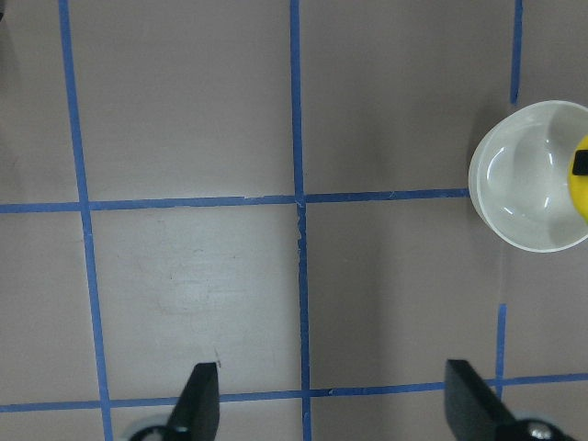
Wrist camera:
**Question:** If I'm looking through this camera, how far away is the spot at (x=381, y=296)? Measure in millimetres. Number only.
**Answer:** 506

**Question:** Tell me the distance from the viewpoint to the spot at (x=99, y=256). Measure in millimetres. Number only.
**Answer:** 484

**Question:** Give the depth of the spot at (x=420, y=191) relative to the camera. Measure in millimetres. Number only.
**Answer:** 488

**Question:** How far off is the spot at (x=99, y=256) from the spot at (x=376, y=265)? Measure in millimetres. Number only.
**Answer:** 317

